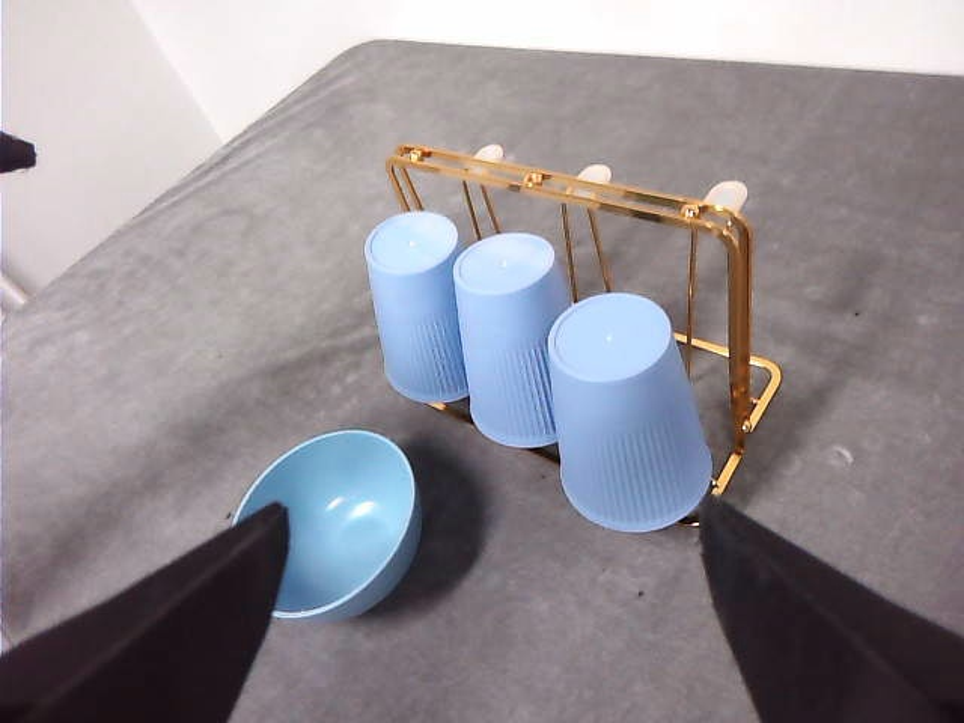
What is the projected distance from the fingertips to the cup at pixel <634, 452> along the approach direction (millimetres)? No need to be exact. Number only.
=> 172
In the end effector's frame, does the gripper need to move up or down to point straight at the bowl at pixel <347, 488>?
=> down
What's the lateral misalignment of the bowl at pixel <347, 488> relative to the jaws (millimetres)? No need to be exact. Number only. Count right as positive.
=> -98
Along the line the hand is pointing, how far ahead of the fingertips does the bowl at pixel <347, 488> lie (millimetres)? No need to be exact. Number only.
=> 288
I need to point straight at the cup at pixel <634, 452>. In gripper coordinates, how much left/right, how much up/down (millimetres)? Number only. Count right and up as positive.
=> [64, -81]
